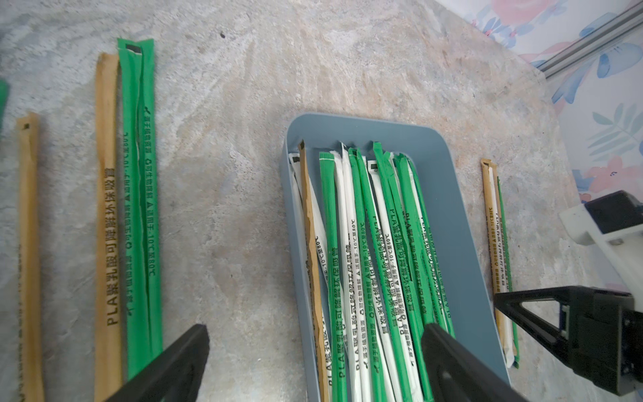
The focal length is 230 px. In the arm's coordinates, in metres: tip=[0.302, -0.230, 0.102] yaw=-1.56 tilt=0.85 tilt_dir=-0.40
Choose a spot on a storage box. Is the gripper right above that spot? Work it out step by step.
Storage box: at (449, 215)
Where the gripper would land: (270, 307)
Offset right in the image ≈ 0.176 m
Offset up in the image ≈ 0.076 m
Image right, in the arm's axes = (cos(yaw), sin(yaw)) = (cos(-1.56), sin(-1.56)) = (0.011, -1.000)
Image up, in the arm's axes = (-sin(yaw), cos(yaw)) = (1.000, 0.011)
Move = offset right · image right + offset up · image up = 0.176 · (0.011, -1.000) + 0.076 · (1.000, 0.011) = (0.078, -0.175) m
Goal = tip + move = (0.302, -0.230) + (0.078, -0.175) = (0.380, -0.405) m
Length of the move = √(0.078² + (-0.175)²) = 0.192 m
Lined up (within 0.02 m)? 0.192 ≥ 0.02, so no
